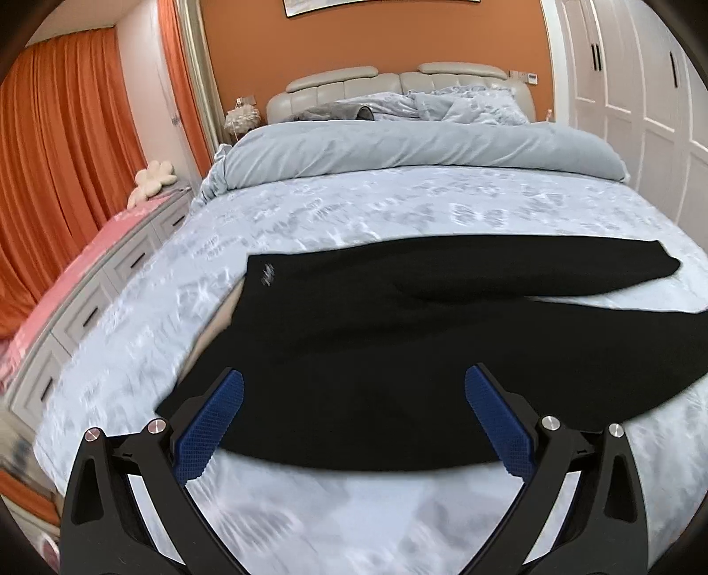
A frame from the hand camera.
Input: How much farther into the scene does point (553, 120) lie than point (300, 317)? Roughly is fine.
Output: 107 centimetres.
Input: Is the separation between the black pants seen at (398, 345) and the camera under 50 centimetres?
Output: Yes.
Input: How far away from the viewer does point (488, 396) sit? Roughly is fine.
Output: 9 centimetres.
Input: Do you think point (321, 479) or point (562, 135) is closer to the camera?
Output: Point (321, 479).
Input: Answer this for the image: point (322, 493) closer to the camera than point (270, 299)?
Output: Yes.
